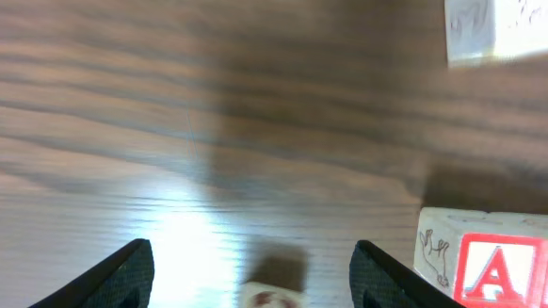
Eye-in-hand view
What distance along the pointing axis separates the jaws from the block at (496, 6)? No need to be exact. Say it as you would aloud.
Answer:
four centimetres
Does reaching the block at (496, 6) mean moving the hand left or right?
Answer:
right
